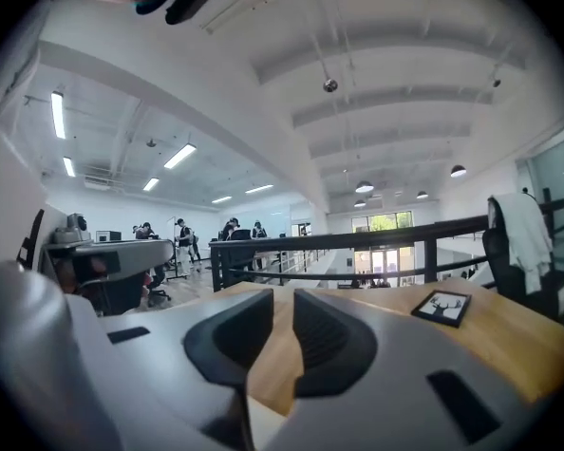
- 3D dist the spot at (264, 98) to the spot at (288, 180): 166 cm
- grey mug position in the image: no grey mug in this image
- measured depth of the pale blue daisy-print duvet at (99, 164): pale blue daisy-print duvet not visible
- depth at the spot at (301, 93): 216 cm
